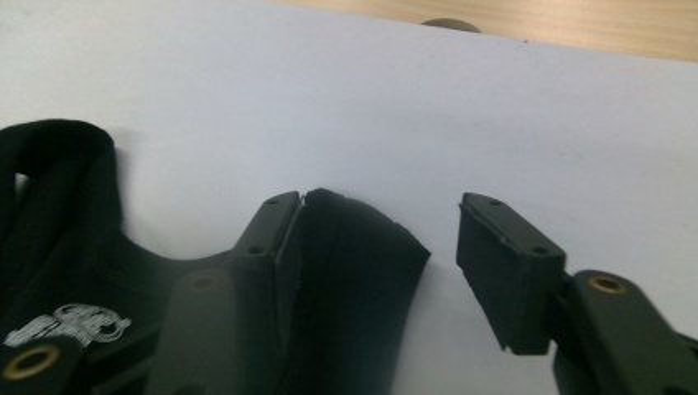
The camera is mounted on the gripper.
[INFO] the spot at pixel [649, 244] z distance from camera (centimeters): 13.2
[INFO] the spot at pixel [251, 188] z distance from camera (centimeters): 16.1
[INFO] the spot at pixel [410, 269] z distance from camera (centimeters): 12.3
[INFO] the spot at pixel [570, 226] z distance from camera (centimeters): 13.9
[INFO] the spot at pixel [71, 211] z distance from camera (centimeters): 16.3
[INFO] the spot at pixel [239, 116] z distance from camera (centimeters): 18.6
